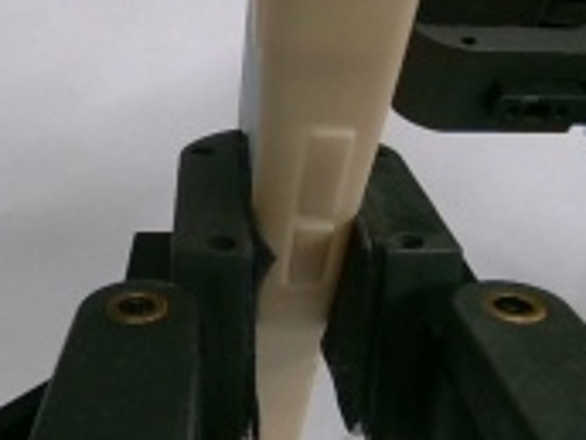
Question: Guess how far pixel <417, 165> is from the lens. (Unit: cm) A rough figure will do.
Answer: 36 cm

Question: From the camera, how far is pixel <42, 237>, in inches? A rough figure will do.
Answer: 9 in

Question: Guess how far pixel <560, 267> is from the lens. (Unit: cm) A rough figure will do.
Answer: 39 cm

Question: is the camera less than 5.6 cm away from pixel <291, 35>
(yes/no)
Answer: no

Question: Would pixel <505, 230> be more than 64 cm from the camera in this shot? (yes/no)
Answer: no

